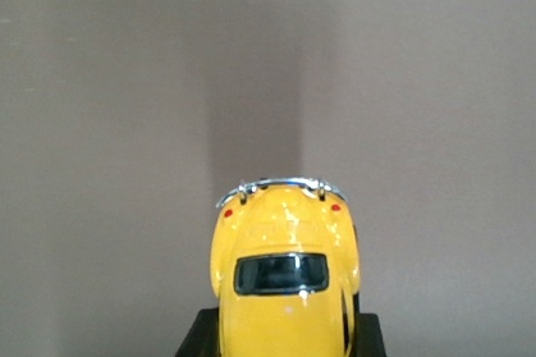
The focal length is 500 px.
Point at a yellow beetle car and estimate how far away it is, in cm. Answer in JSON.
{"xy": [285, 274], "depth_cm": 13.7}
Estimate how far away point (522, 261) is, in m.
0.271
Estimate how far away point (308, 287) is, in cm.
13.6
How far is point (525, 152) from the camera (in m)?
0.263
